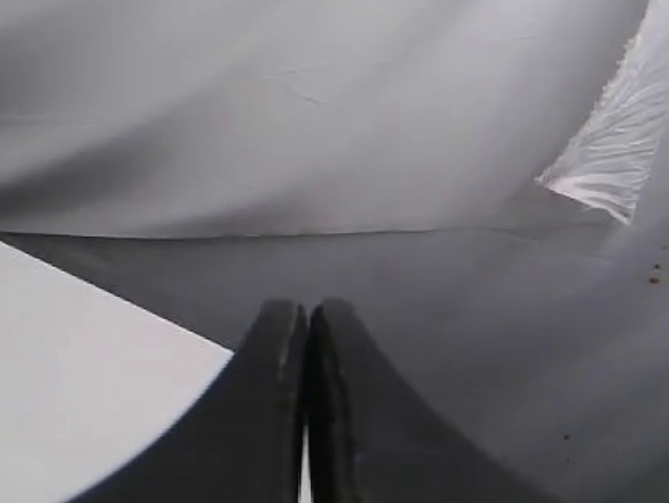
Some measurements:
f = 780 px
The surface at (26, 168) or the surface at (138, 319): which one is farther away from the camera?
[a] the surface at (26, 168)
[b] the surface at (138, 319)

a

Is the surface at (600, 411) further away from the camera than the surface at (11, 292)?
[a] No
[b] Yes

b

What is the distance between the camera and the surface at (352, 32)?
[a] 154 centimeters
[b] 95 centimeters
[c] 251 centimeters

b

How far from the camera would you say the surface at (80, 81) is?
[a] 110 centimeters
[b] 28 centimeters
[c] 14 centimeters
[d] 56 centimeters

a

